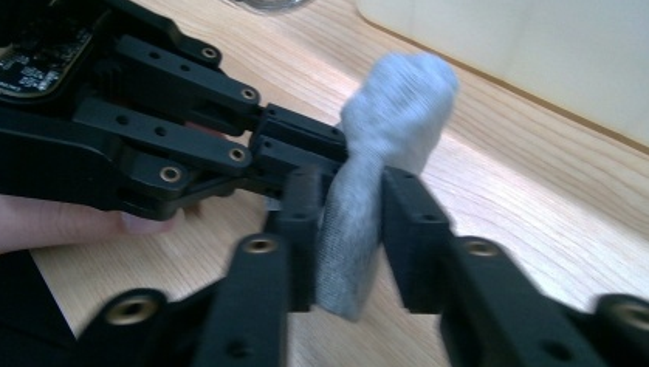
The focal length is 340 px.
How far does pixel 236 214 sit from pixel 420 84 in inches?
4.03

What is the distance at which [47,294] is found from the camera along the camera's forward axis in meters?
0.149

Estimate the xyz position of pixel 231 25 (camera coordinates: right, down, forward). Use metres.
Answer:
(-0.065, -0.110, 0.232)

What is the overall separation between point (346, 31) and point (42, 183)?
18.4 cm

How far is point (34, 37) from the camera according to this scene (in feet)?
0.284

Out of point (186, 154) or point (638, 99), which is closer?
point (186, 154)

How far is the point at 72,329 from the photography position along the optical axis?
0.456 feet

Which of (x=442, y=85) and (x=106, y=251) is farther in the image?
(x=106, y=251)

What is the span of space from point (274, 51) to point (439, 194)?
136 mm

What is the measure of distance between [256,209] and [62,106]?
0.282ft

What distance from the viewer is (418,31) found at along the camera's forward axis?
188 millimetres

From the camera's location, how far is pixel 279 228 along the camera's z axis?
72 mm

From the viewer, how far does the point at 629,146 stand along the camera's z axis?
5.95 inches

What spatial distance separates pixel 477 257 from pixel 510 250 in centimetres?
8.4

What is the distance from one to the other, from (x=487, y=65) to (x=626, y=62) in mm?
57

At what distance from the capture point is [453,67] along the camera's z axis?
0.189m

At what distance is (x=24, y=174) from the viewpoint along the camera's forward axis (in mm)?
82

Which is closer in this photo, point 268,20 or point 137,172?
point 137,172

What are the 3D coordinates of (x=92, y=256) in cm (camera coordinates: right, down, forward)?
(-10.8, 3.4, 15.5)

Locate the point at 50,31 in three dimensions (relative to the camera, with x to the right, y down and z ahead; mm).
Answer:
(-74, -41, 89)

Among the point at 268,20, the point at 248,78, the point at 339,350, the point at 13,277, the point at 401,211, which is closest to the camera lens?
the point at 401,211

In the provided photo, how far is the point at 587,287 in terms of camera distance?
0.409ft

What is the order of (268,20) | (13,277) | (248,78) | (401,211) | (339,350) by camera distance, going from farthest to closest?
(268,20), (248,78), (13,277), (339,350), (401,211)
